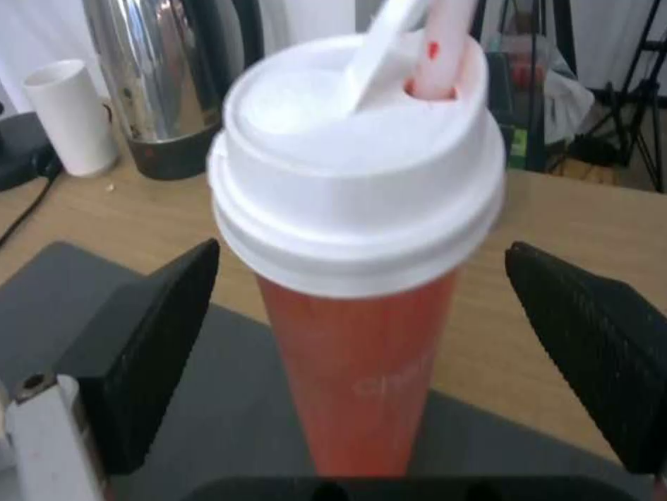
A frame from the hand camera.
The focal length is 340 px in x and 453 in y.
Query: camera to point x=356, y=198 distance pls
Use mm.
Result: I'd say 78 millimetres.
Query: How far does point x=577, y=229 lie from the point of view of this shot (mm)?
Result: 347 millimetres from the camera.
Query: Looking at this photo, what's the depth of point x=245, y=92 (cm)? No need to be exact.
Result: 10 centimetres from the camera.
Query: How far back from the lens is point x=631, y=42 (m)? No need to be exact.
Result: The depth is 2.01 metres.
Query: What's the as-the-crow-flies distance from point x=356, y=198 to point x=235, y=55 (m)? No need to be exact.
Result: It comes to 0.44 metres.
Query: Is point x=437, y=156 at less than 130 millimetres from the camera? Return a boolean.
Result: True
